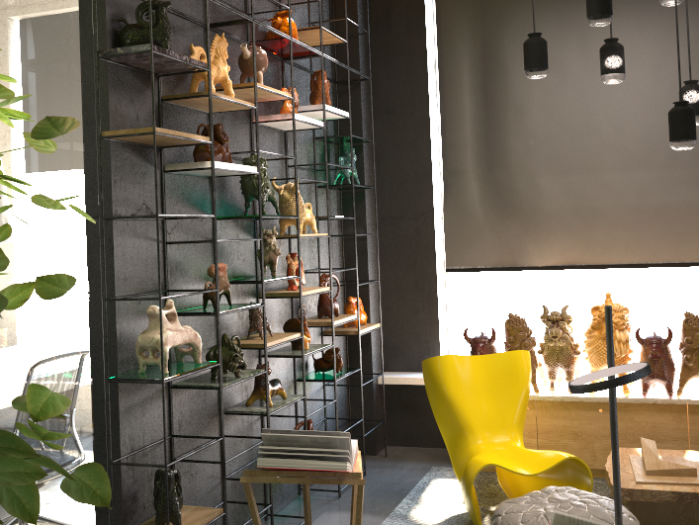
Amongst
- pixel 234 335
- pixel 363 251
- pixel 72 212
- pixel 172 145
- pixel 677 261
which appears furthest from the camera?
pixel 363 251

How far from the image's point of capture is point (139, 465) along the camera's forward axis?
3.59 meters

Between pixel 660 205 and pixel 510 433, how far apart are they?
205cm

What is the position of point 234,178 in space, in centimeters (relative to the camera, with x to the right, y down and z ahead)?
(-63, -46, 479)

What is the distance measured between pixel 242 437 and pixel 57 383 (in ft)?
4.32

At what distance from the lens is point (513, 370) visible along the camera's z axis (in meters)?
5.17

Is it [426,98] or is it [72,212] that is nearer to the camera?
[72,212]

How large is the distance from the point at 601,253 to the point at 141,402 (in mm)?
3579

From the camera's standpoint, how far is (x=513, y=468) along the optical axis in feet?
15.1

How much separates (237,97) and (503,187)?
2365mm

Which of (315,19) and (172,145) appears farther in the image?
(315,19)

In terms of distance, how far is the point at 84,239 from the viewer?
3606mm

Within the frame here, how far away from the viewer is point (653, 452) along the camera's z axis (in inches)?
185

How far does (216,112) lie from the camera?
14.8ft

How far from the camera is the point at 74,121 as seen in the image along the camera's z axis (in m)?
0.97

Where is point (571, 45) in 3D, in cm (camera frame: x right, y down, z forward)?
(158, -154, 615)

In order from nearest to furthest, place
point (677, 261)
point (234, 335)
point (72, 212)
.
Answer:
point (72, 212), point (234, 335), point (677, 261)

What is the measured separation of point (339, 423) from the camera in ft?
20.6

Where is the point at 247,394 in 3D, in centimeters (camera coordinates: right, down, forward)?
(-56, 73, 488)

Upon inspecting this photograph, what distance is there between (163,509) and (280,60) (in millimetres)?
2884

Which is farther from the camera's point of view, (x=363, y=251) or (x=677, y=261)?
(x=363, y=251)

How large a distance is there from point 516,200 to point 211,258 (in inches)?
105

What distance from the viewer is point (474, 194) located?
6420 mm
